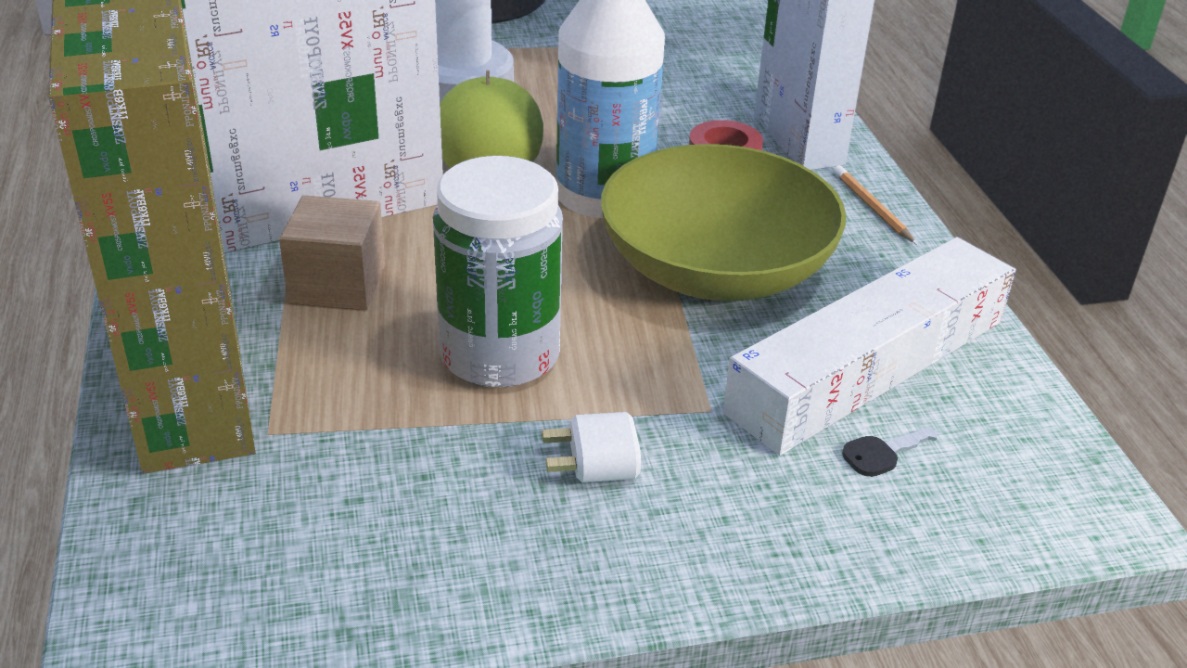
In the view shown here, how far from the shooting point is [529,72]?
1041 mm

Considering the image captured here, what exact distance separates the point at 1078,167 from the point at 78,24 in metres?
1.849

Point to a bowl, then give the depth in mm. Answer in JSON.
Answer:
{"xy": [722, 220], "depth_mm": 864}

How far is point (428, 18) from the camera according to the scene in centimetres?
79.5

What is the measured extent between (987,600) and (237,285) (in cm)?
47.4

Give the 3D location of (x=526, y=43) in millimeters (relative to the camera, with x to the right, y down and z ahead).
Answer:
(-57, -245, 1085)

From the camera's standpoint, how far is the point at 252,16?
74.4cm

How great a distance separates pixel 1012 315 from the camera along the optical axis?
799 mm

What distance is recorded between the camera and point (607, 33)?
79.9cm

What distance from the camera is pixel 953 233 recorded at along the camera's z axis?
232.2 cm

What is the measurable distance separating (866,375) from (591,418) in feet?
0.514

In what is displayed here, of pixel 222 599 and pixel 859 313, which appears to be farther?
pixel 859 313

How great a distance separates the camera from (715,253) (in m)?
0.835

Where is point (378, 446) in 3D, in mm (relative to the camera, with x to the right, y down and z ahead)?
(-114, 60, 687)

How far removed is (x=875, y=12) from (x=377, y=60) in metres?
2.501

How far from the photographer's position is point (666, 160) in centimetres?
86.0

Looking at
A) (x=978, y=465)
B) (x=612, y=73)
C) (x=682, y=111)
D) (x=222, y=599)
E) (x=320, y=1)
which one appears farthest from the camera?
(x=682, y=111)

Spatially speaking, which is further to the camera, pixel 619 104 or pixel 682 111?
pixel 682 111
